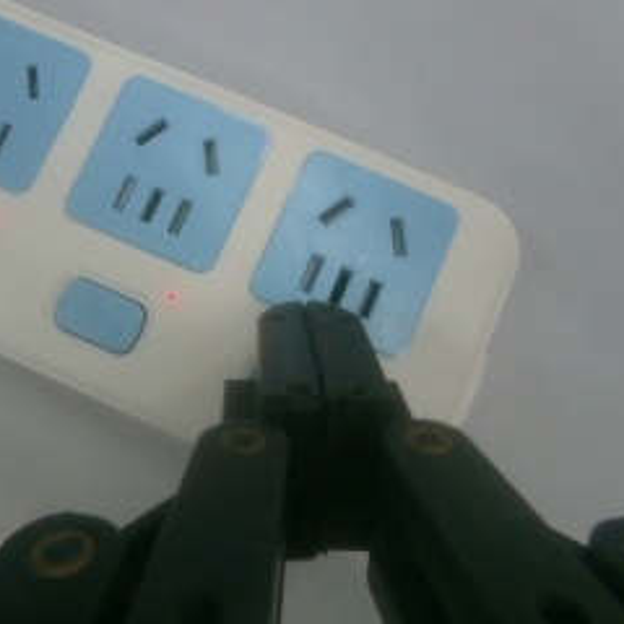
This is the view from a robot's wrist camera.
Hey, how would you shift the power strip at <9, 175> so it ends up where the blue switch at <100, 315> is? Use the camera's left/right, up/down and forward/back. Report lengths in metres. Positive means left and up and forward. Answer in JSON.
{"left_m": -0.020, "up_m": -0.030, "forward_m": -0.003}

At a 0.03 meters opening, is the blue switch too wide for the gripper fingers? Answer in JSON.
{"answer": false}

